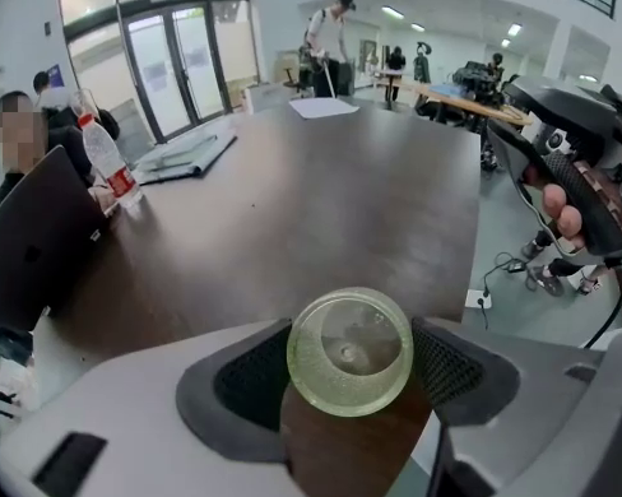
Q: How far off is the spot at pixel (400, 145) from the spot at pixel (275, 228) (metres)? Digits only.
A: 0.361
Q: What is the Euclidean distance between the spot at pixel (296, 203) and the spot at pixel (287, 316) (metres)? Digits only.
A: 0.172
Q: How far is the spot at pixel (477, 107) away from the spot at pixel (216, 106) (metres)? Digits only.
A: 4.383
Q: Distance from camera to the spot at pixel (400, 145) minus distance to the spot at pixel (273, 269): what is it (metres)? Digits only.
A: 0.157
Q: Which would the camera see as farther away: the spot at pixel (296, 203) or the spot at pixel (216, 106)?
A: spot at pixel (216, 106)
Q: How far into the scene is the spot at pixel (275, 228), counting from the camera (metres)? Digits only.
A: 0.271
